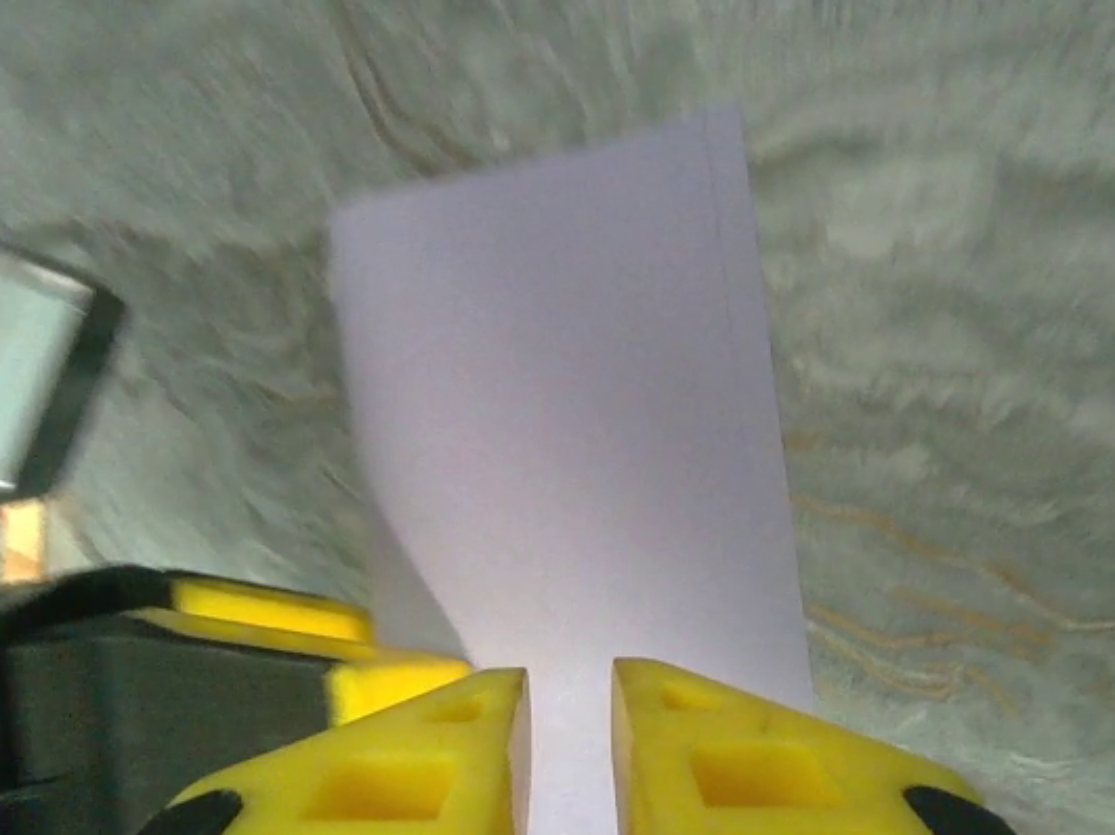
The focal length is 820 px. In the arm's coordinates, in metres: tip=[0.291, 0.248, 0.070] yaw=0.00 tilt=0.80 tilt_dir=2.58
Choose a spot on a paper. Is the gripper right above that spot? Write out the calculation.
Paper: at (557, 334)
Where the gripper would land: (793, 591)
Error right in the image: about -0.049 m
Error up in the image: about 0.044 m
Image right, in the arm's axes = (cos(yaw), sin(yaw)) = (cos(0.00), sin(0.00)) = (1.000, 0.000)
Image up, in the arm's axes = (-sin(yaw), cos(yaw)) = (0.000, 1.000)
Move = error right * image right + error up * image up = -0.049 * (1.000, 0.000) + 0.044 * (0.000, 1.000) = (-0.049, 0.044) m
New position = tip + move = (0.291, 0.248) + (-0.049, 0.044) = (0.242, 0.292) m
Distance to move = sqrt((-0.049)^2 + 0.044^2) = 0.066 m
Lined up (within 0.02 m)? 0.066 >= 0.02, so no
